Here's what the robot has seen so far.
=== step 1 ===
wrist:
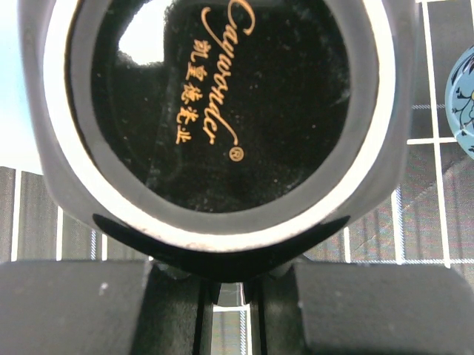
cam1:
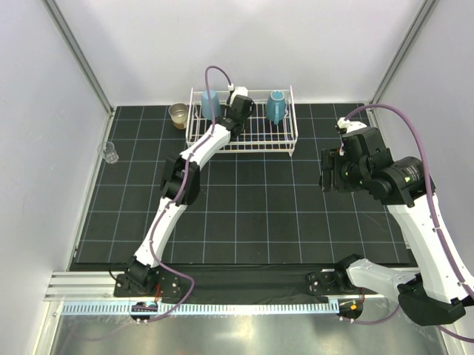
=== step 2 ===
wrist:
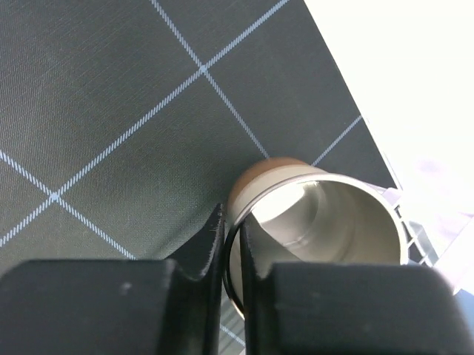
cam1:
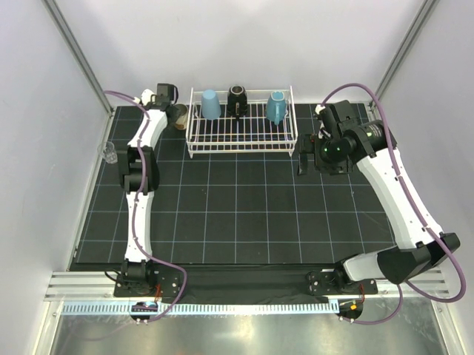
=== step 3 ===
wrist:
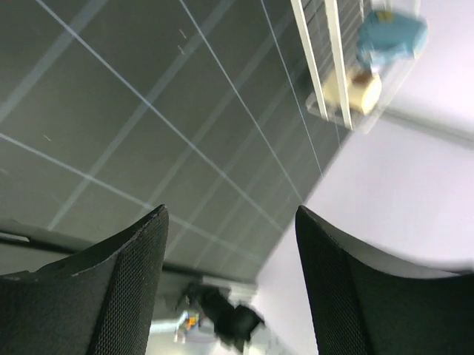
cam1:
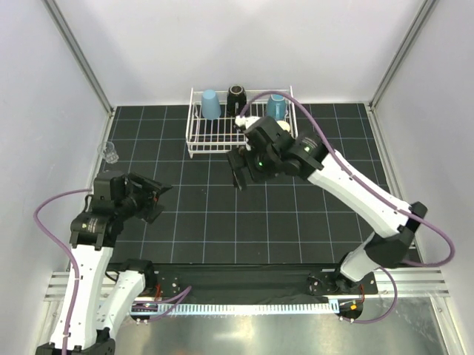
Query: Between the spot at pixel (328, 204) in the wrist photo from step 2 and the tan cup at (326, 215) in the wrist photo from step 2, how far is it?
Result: Approximately 0.7 cm
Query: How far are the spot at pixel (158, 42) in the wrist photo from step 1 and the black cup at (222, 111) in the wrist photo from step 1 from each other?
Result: Approximately 2.4 cm
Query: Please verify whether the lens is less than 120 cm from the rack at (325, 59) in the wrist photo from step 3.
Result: Yes
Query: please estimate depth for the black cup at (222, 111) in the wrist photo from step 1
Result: Approximately 7.6 cm
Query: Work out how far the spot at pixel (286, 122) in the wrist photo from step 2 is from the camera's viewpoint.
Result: Approximately 20.4 cm
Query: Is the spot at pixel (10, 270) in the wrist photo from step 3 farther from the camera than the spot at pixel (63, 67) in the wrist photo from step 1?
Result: Yes
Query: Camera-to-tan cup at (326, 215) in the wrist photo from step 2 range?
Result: Approximately 17.8 cm
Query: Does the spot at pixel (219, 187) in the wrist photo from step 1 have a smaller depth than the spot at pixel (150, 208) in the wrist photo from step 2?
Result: Yes
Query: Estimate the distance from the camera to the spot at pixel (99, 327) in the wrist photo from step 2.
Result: Approximately 3.1 cm
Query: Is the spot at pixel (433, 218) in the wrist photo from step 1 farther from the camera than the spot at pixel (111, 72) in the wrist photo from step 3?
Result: No
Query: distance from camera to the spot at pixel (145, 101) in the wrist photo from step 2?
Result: Approximately 16.3 cm
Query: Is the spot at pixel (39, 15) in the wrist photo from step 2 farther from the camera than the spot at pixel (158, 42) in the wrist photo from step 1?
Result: Yes
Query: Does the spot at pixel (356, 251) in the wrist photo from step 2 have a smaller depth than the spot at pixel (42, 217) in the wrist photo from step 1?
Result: Yes
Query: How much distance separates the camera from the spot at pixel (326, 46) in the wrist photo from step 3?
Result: Approximately 56.6 cm
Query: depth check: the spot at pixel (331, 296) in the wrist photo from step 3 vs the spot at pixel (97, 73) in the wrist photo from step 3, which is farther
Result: The spot at pixel (97, 73) in the wrist photo from step 3
